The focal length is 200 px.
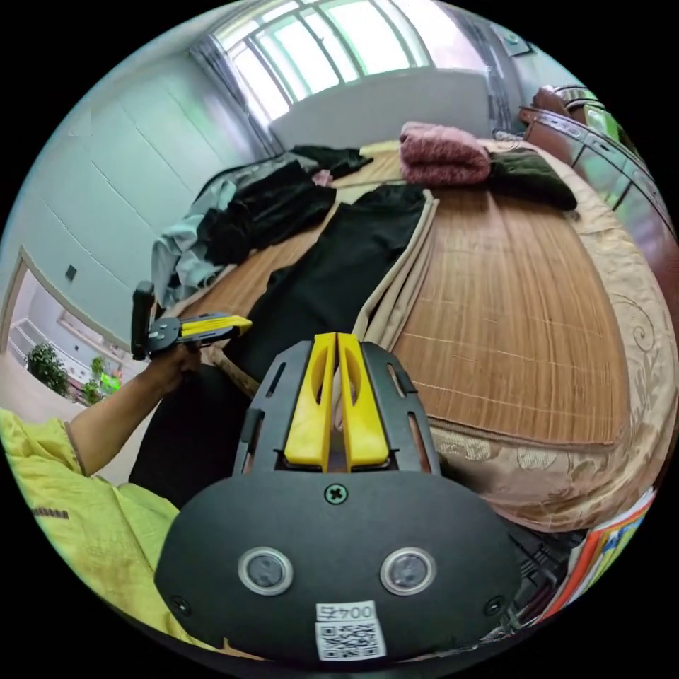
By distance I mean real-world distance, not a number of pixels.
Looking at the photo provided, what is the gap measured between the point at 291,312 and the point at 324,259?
0.419ft

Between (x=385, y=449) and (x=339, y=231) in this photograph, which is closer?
(x=385, y=449)

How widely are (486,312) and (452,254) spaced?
12.5 cm

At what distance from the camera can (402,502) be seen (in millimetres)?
41

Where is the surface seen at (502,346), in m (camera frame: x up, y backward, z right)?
(-0.005, -0.186, 0.194)

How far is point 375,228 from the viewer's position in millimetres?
350

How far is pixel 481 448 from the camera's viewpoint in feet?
0.488

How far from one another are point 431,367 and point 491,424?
91 millimetres

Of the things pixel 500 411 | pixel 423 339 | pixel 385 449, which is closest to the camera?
pixel 385 449

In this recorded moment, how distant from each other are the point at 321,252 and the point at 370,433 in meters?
0.376

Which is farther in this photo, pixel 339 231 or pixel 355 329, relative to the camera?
pixel 339 231

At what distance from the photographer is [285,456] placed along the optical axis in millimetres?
61

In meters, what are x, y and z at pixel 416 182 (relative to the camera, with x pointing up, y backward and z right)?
(0.420, -0.394, 0.205)

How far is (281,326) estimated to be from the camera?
1.037 feet

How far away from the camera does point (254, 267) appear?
19.69 inches

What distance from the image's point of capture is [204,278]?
1.643ft

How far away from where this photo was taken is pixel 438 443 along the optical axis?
6.63 inches

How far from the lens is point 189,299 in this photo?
54.5 centimetres

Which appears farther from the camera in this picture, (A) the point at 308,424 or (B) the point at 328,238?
(B) the point at 328,238

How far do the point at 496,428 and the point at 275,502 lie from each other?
0.212m

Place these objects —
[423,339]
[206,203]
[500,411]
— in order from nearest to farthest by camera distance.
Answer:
[500,411]
[423,339]
[206,203]

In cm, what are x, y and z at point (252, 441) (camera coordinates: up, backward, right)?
(-3.6, -6.3, -3.1)

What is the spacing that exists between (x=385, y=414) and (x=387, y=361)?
0.030 meters
